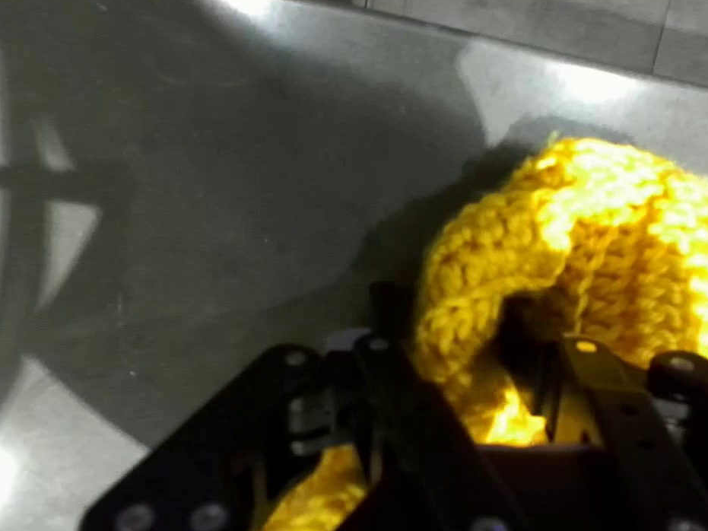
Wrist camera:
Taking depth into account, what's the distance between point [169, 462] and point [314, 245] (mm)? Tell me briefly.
96mm or so.
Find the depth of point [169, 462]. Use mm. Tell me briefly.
About 90mm.
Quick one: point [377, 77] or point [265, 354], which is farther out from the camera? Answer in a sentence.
It would be point [377, 77].
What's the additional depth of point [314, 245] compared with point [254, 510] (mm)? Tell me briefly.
by 79mm
